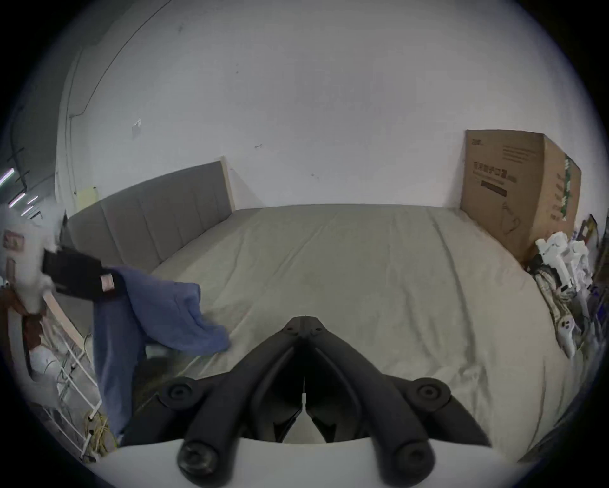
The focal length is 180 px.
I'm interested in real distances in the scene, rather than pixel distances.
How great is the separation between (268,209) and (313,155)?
0.42 m

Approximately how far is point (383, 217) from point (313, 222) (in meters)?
0.33

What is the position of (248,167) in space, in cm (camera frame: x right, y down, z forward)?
(-35.7, -49.0, 104.6)

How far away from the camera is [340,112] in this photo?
0.78 meters

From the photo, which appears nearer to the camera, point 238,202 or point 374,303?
point 374,303

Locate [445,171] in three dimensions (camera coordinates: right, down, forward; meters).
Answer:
(0.825, -0.423, 0.782)

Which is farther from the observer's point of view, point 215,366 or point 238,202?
point 238,202

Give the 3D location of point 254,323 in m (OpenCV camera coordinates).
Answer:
(-0.105, 0.165, 0.345)

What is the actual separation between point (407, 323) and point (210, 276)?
0.54 meters

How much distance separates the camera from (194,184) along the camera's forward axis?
0.81 meters

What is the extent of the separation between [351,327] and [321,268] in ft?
0.67

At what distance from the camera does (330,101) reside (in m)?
0.76

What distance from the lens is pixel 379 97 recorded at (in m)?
0.69

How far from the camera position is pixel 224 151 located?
1021 millimetres

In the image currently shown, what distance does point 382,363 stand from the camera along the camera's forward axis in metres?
0.24

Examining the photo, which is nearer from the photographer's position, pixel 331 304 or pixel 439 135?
pixel 331 304

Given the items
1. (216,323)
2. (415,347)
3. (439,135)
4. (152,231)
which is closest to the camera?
(415,347)

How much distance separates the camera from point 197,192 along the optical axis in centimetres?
83.7

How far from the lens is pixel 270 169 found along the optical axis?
102.8cm

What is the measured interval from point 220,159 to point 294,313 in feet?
3.62

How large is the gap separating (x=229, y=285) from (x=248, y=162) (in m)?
0.86

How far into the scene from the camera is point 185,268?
56.7cm

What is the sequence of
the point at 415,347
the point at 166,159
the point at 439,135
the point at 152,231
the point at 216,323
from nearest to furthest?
1. the point at 415,347
2. the point at 216,323
3. the point at 152,231
4. the point at 439,135
5. the point at 166,159
